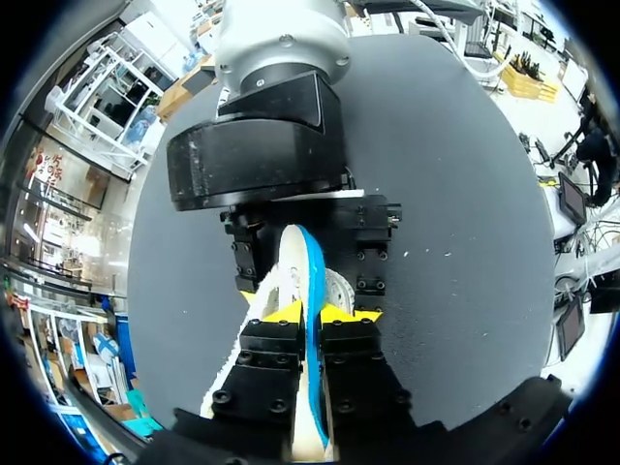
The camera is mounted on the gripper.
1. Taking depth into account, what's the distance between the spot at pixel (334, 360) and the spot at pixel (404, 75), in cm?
roughly 32.6 centimeters
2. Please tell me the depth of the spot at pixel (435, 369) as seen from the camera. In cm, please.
roughly 12.0 centimeters
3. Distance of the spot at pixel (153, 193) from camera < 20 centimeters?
no
